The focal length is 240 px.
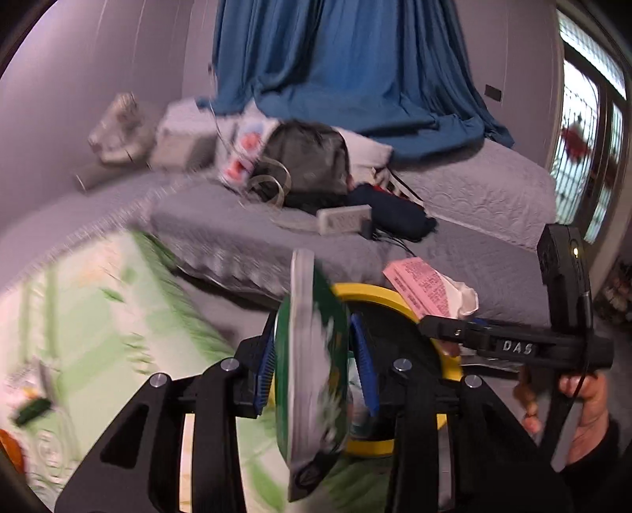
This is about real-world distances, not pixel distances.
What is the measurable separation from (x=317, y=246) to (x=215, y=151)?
1089 millimetres

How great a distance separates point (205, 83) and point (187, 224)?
1.55 meters

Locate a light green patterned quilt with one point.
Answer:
(99, 308)

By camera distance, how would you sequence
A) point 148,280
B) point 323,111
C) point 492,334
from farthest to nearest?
point 323,111 > point 148,280 > point 492,334

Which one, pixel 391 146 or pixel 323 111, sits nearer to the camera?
pixel 391 146

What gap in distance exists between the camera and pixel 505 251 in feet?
2.79

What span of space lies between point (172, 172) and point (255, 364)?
1.54 m

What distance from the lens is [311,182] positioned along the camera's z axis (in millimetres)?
900

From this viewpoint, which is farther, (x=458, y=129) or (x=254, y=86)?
(x=254, y=86)

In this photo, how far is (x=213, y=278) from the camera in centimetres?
88.6

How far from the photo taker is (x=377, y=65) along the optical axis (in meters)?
1.03

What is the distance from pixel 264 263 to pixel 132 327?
544 mm

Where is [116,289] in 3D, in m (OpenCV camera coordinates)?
(-0.293, 0.049, 0.264)

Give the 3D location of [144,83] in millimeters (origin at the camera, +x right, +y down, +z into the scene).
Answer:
(-1397, -1412, 1210)

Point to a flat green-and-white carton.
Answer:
[312, 355]

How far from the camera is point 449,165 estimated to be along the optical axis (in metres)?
0.98

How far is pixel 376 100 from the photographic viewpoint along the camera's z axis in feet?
3.54

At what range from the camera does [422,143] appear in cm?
97.8

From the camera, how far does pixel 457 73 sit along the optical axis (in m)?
0.90
